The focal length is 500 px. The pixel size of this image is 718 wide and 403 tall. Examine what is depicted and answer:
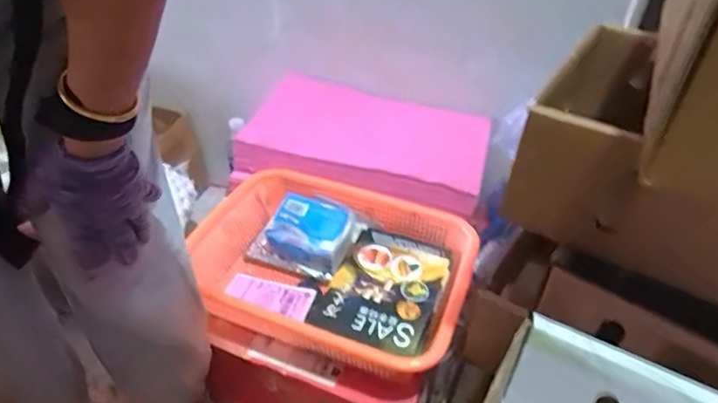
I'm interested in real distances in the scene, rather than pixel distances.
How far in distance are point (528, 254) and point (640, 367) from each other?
0.34 m

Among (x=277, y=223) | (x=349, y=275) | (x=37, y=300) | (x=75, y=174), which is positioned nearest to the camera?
(x=75, y=174)

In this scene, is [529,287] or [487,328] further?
[529,287]

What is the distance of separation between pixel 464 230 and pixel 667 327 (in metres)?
0.37

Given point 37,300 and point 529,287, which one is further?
point 529,287

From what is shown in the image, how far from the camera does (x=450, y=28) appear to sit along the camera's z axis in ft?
3.89

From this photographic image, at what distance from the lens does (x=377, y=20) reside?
1217 mm

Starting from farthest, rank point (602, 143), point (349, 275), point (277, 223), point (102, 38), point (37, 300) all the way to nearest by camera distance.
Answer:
point (277, 223) → point (349, 275) → point (37, 300) → point (602, 143) → point (102, 38)

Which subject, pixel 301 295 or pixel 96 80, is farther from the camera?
pixel 301 295

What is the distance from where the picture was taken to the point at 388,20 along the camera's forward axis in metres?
1.22

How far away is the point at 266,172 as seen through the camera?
2.720ft

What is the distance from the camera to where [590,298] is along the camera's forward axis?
1.351ft

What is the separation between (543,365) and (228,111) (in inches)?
33.67

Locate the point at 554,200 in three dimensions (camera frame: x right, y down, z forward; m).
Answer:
(0.160, -0.001, 0.415)

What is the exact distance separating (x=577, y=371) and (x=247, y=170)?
639 millimetres

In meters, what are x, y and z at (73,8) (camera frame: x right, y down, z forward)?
(-0.182, -0.123, 0.318)

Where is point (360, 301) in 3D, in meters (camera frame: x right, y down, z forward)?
(0.002, 0.132, 0.661)

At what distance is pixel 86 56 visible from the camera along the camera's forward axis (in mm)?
344

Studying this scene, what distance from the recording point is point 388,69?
1178mm

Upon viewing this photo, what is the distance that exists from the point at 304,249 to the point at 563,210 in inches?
16.54

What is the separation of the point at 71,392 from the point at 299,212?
1.253 ft

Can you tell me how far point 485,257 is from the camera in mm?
954

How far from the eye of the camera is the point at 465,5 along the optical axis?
46.84 inches
